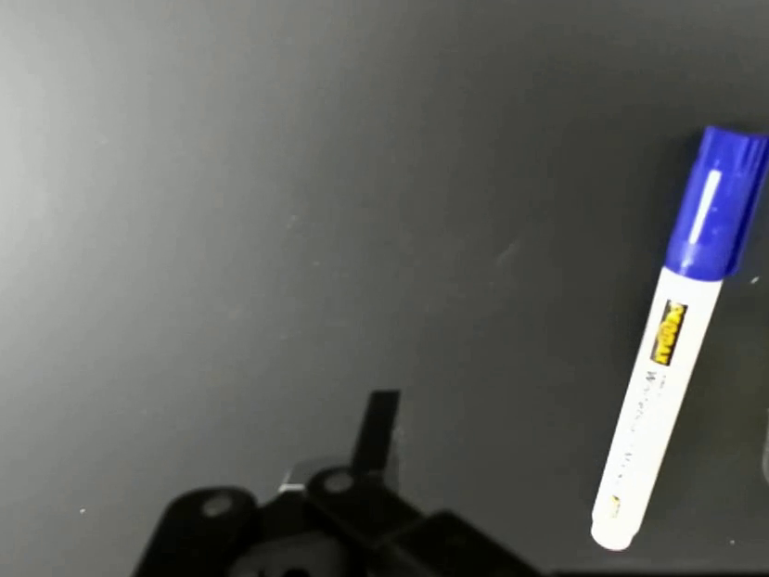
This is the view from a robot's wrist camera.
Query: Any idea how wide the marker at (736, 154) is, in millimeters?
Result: 16 mm
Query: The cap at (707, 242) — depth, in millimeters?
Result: 173 mm
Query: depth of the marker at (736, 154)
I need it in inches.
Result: 6 in
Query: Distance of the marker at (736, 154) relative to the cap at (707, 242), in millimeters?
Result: 22 mm
